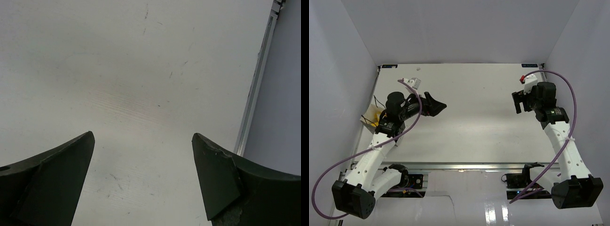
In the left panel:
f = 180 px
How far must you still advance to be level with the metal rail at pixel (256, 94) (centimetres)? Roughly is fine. 24 cm
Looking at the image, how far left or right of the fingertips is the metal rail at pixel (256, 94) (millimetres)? right by 260 mm
